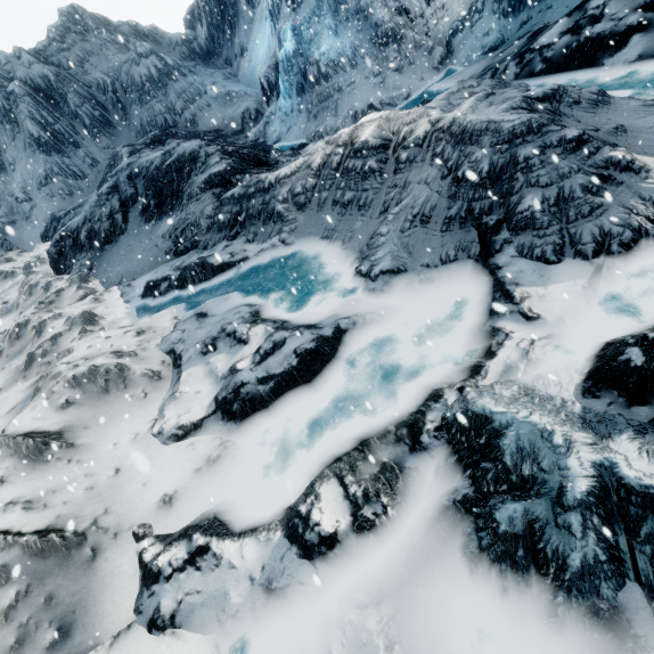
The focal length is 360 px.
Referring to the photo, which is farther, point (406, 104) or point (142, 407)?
point (406, 104)

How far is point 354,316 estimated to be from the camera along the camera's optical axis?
688 centimetres

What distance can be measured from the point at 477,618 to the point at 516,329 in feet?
11.3

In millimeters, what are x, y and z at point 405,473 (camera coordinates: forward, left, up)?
(4305, -945, -1768)

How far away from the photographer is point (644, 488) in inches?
116

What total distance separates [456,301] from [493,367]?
6.03 ft

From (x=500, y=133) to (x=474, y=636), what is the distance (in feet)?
24.6

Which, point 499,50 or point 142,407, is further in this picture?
point 499,50

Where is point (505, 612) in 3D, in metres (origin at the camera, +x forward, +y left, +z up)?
(3.21, -1.64, -2.62)

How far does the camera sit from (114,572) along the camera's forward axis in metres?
4.85

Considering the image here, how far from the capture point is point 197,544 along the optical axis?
451cm

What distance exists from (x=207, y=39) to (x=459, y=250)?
4372 centimetres

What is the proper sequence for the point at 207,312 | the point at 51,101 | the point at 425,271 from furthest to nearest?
the point at 51,101 > the point at 207,312 > the point at 425,271

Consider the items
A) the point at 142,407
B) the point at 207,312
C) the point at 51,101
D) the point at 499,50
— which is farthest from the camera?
the point at 51,101

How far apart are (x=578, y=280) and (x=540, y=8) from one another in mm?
15715

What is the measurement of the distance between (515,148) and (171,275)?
33.7 ft

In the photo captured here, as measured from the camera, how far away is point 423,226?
24.5 ft

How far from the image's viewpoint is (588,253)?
17.7 ft

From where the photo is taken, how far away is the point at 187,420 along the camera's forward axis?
658cm

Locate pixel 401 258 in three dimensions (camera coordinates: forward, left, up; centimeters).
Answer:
(734, -151, 137)

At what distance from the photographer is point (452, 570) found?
11.7 feet

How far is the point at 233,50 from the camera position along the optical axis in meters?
35.8
